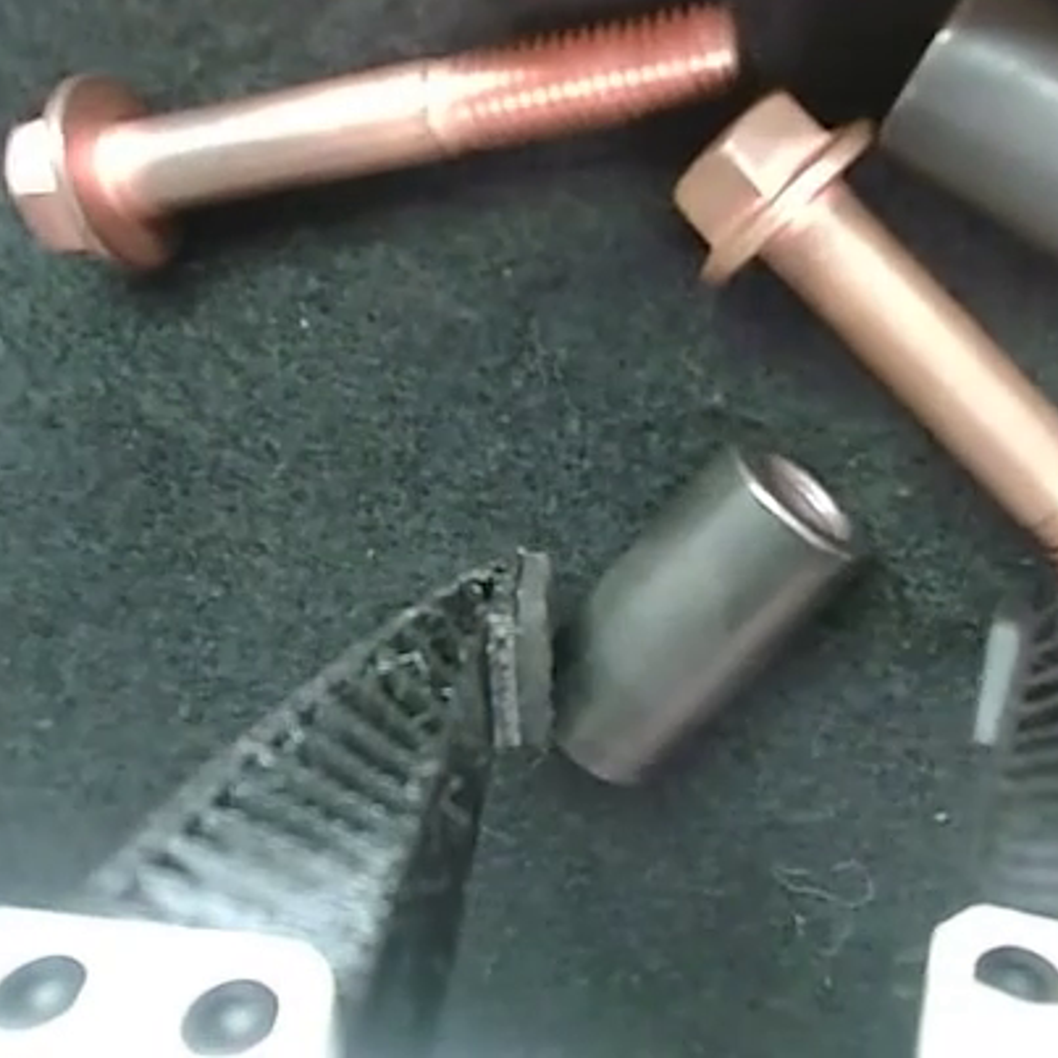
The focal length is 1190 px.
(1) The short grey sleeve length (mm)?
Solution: 40 millimeters.
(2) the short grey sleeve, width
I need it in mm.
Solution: 18 millimeters.
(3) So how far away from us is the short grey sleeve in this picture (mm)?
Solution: 120 millimeters.
